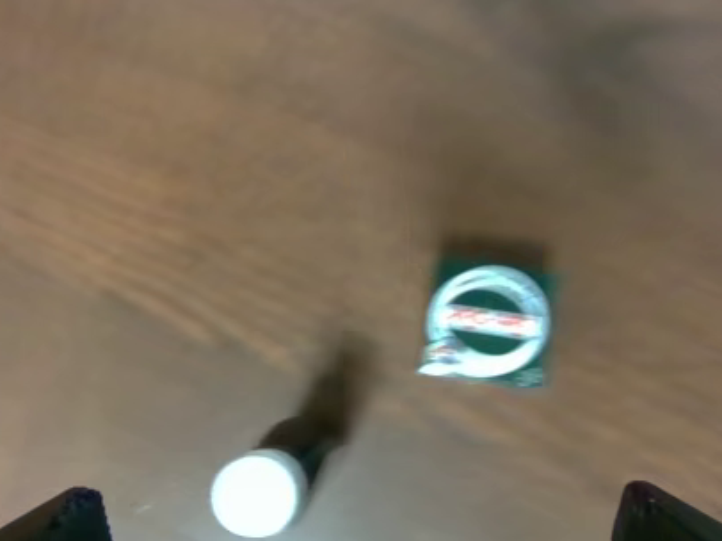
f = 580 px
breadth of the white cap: 36 mm
